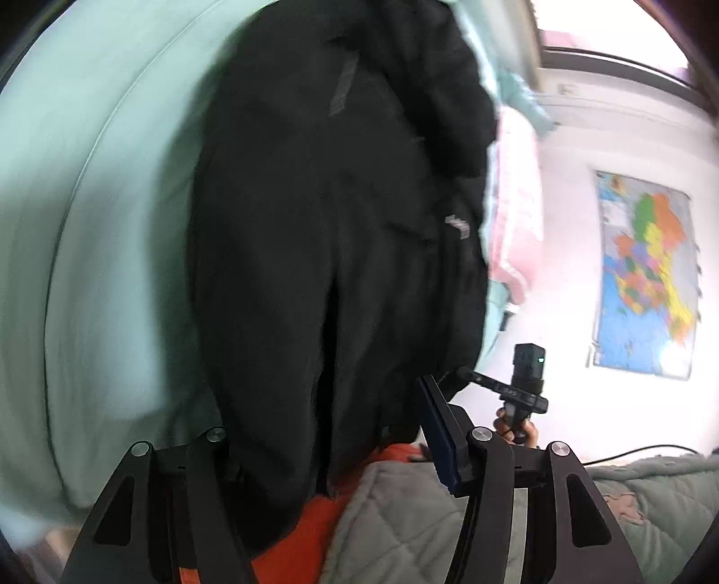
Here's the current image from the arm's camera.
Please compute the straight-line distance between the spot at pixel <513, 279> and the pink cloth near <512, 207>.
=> My estimate is 24.5 centimeters.
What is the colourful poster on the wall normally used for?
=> Showing where places are
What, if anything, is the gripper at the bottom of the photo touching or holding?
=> It seems to be touching or gripping the bottom end of a black garment.
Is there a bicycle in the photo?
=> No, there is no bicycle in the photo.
